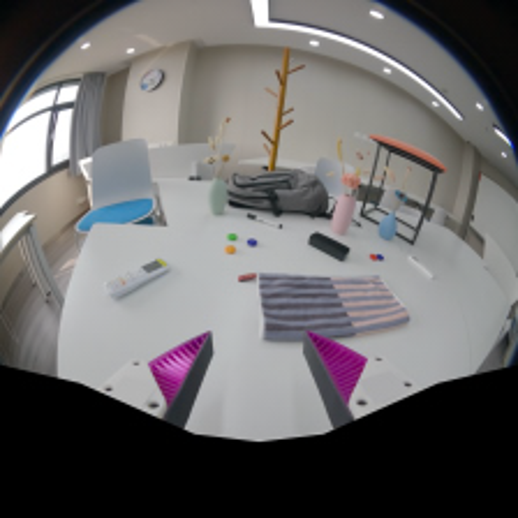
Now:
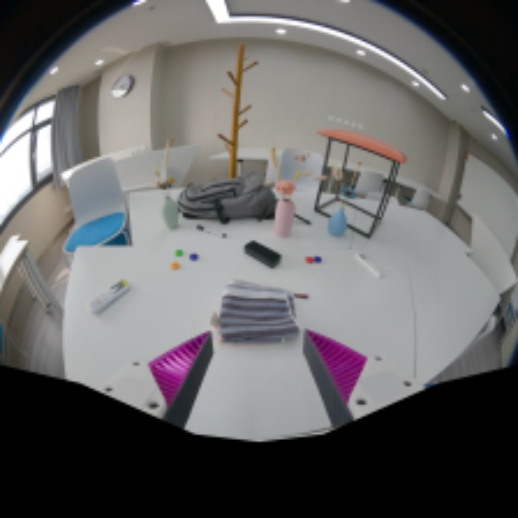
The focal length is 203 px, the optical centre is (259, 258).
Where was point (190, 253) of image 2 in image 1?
[247, 238]
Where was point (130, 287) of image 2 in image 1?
[169, 269]
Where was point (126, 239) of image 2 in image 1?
[156, 222]
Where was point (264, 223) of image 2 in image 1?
[317, 220]
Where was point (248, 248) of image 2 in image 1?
[313, 239]
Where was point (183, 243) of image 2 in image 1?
[235, 229]
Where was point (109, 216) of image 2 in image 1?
[133, 201]
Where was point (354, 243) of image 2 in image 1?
[403, 248]
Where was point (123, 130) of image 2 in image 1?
[149, 125]
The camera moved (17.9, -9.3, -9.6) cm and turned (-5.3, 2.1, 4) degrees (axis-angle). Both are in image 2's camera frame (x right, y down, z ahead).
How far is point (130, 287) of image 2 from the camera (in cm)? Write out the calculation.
Match in image 1: (169, 269)
Lens distortion: too large to triangulate
Estimated depth ≈ 54.8 cm
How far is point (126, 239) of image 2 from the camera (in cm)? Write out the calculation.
Match in image 1: (156, 222)
Lens distortion: too large to triangulate
Estimated depth ≈ 91.7 cm
